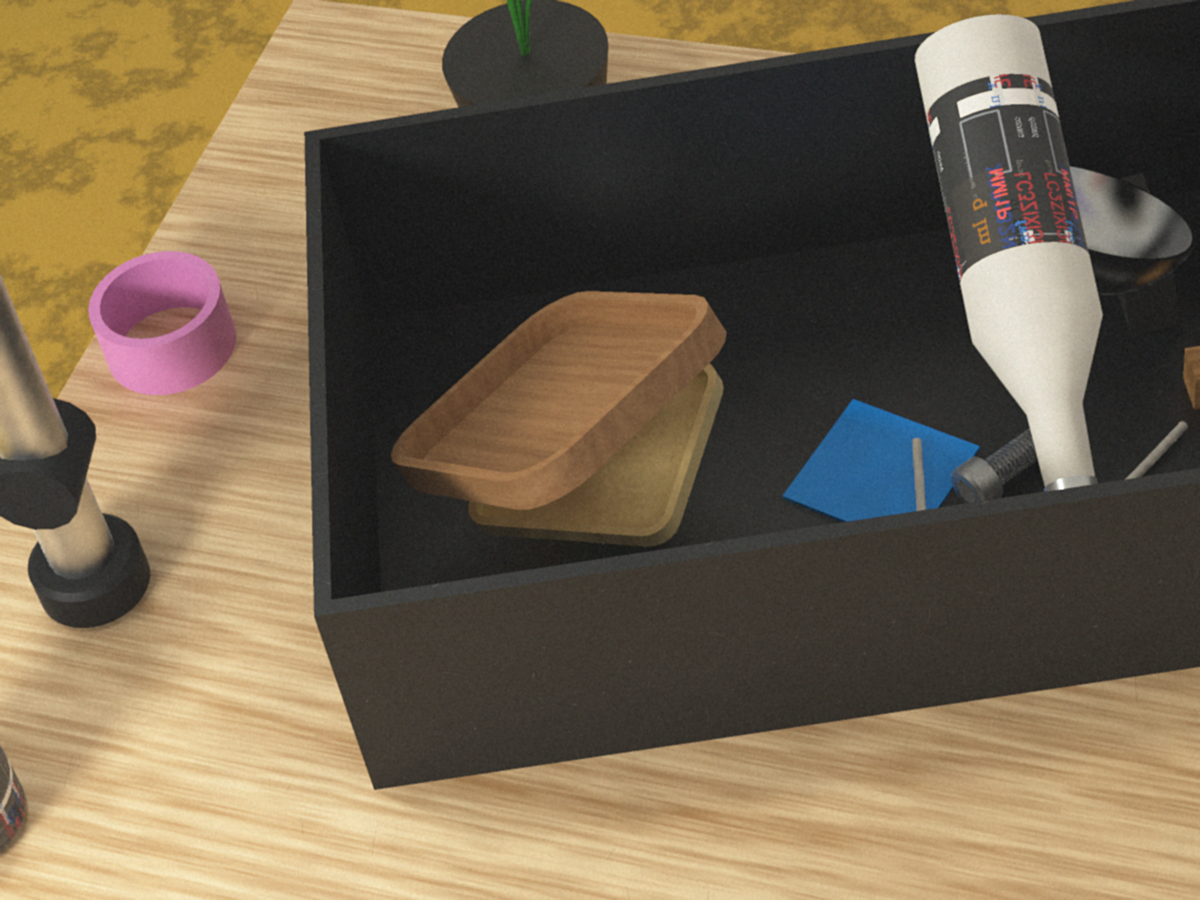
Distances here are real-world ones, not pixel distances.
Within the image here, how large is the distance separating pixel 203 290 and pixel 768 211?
0.397m

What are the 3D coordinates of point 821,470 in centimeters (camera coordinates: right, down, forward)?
(14.1, 1.3, 163.4)

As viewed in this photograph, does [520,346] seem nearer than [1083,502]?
No

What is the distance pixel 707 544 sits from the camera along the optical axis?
1394 mm

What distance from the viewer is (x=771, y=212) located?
68.47 inches

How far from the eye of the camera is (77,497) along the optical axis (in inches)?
60.81

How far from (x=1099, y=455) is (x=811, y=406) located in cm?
18.8

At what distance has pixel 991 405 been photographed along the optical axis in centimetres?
165.5

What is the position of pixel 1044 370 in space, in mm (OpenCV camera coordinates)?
(252, -45, 1455)

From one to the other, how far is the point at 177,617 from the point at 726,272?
1.454 ft

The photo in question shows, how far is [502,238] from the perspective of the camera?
173.5cm

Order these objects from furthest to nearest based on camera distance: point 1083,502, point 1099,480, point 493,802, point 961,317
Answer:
point 961,317, point 1099,480, point 493,802, point 1083,502

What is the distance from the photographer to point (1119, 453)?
63.59 inches

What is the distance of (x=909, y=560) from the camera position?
1406mm

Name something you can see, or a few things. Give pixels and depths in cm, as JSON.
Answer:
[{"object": "tile", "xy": [876, 466], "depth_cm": 163.0}, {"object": "bolt", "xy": [993, 470], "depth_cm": 158.2}]

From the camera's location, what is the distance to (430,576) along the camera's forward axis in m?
1.621

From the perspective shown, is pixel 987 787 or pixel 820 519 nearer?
pixel 987 787

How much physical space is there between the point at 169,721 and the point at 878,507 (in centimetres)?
45.9
